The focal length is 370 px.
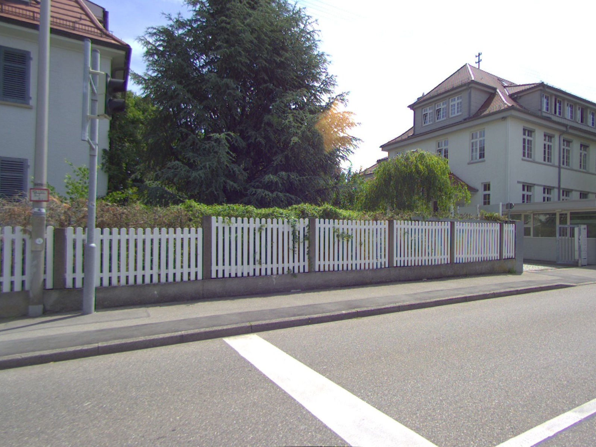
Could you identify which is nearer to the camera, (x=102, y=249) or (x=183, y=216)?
(x=102, y=249)

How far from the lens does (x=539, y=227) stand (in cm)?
1873

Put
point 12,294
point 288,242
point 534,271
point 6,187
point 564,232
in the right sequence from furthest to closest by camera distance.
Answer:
point 564,232
point 534,271
point 6,187
point 288,242
point 12,294

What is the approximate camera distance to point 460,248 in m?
11.2

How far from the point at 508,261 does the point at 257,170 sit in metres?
9.89

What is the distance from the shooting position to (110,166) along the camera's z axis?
11.7 metres

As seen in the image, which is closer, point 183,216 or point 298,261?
point 183,216

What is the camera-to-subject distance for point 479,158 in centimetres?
2318

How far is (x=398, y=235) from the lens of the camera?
9.94m

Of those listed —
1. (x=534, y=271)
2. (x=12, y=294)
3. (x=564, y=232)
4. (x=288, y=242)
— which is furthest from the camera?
(x=564, y=232)

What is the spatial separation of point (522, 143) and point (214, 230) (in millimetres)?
22638

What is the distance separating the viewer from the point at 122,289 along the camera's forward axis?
6.76 meters

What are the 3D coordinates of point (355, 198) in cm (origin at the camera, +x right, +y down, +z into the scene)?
(256, -107, 1611)

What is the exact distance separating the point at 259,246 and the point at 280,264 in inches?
25.0

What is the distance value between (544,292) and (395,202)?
5398mm

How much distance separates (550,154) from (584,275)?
16.4 metres

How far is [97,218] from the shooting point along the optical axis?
7.03 m

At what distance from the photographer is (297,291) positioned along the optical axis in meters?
8.15

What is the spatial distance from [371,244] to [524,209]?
555 inches

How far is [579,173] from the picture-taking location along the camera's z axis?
25717mm

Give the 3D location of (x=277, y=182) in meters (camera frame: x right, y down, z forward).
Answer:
(-0.65, -1.25, 11.82)

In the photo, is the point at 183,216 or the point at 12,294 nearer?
the point at 12,294

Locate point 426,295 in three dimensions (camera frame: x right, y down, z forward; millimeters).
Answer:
(2757, 1481, 7722)
